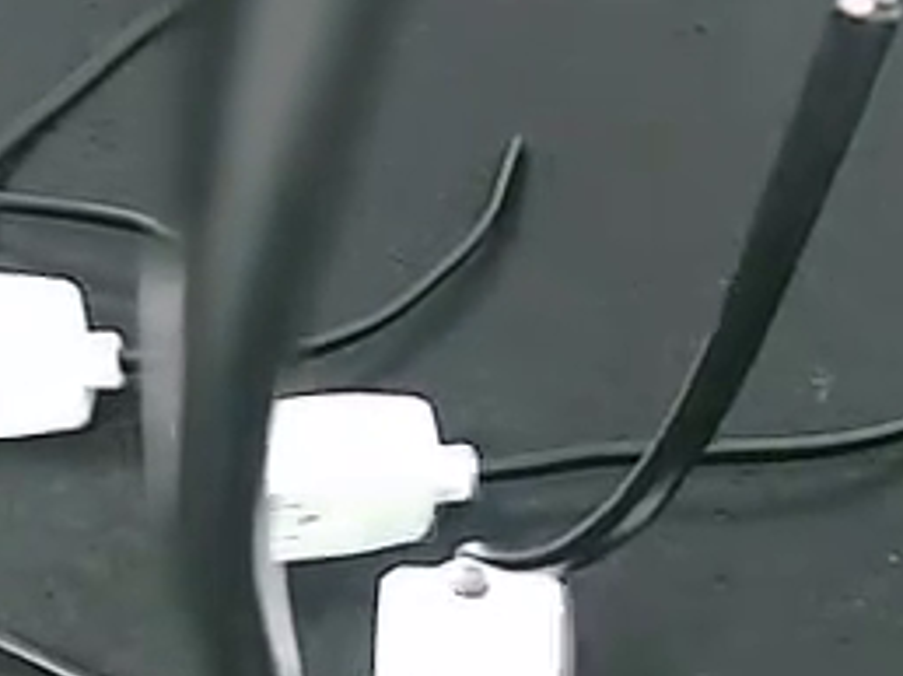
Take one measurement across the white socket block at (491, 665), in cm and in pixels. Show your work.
Actual size ≈ 3.1 cm
Edges: (376, 665), (572, 665)
Apparent size = 572 − 376 = 196 px
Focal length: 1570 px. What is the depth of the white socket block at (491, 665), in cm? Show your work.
Depth = focal length × actual size ÷ apparent size = 1570 × 3.1 ÷ 196 = 24.8 cm
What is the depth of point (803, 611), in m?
0.29
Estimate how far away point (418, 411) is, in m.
0.29
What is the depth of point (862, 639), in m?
0.29
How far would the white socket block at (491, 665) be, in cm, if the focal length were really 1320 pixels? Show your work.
Depth = focal length × actual size ÷ apparent size = 1320 × 3.1 ÷ 196 = 20.9 cm
